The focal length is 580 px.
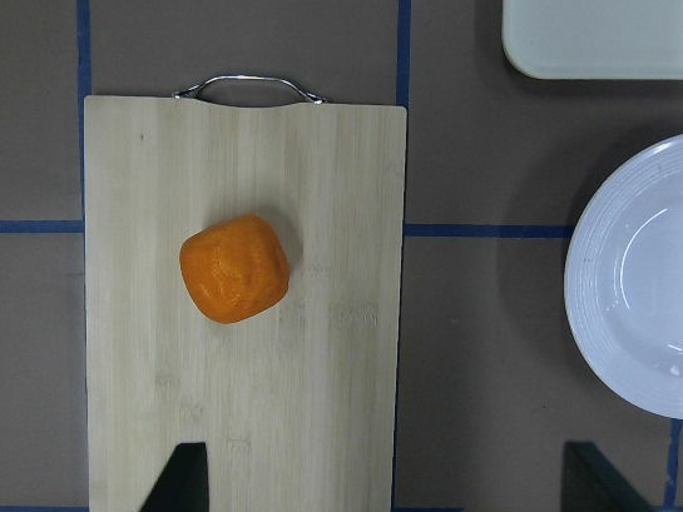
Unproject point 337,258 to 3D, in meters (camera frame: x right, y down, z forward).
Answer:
(-0.003, 0.002, 0.455)

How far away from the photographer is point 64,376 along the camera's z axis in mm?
468

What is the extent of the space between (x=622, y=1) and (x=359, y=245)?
0.277 m

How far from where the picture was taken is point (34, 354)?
0.465m

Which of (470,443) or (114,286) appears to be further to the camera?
(470,443)

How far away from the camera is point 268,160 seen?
446mm

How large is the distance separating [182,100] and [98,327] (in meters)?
0.188

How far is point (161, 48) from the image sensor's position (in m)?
0.442

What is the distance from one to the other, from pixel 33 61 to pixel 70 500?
0.353 m

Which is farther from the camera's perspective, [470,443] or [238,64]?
[470,443]

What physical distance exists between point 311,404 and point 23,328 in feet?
0.783

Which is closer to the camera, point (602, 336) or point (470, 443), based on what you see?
point (602, 336)

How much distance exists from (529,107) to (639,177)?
9.7 centimetres

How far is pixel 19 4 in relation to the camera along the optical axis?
1.426 feet

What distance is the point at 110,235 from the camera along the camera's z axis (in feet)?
1.467

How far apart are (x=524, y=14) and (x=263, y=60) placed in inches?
7.99

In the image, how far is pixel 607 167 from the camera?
0.464 metres

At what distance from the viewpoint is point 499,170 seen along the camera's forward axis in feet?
1.514

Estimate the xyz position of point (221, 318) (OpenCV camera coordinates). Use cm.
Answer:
(-8.2, 4.3, 39.5)

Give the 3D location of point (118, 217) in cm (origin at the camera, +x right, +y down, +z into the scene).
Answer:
(-17.2, -3.0, 44.6)

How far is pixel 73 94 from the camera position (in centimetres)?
44.3
